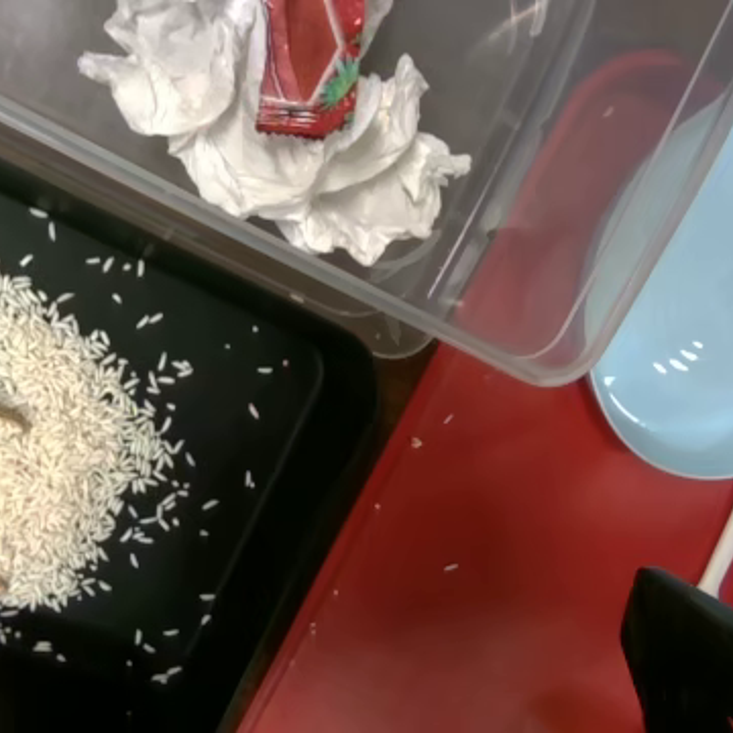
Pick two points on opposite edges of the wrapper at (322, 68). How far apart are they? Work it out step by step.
Real span ≈ 2.9 cm
Endpoints: (265, 65), (356, 71)
Span in the image = sqrt((356 - 265)^2 + (71 - 65)^2) = 91 px
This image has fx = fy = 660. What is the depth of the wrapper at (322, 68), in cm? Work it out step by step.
Depth = focal length * real span / span in the image = 660 * 2.9 / 91 = 21.0 cm
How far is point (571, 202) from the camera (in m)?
0.256
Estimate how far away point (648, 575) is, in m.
0.090
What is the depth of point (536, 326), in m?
0.207
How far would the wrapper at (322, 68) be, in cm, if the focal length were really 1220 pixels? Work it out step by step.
Depth = focal length * real span / span in the image = 1220 * 2.9 / 91 = 38.9 cm
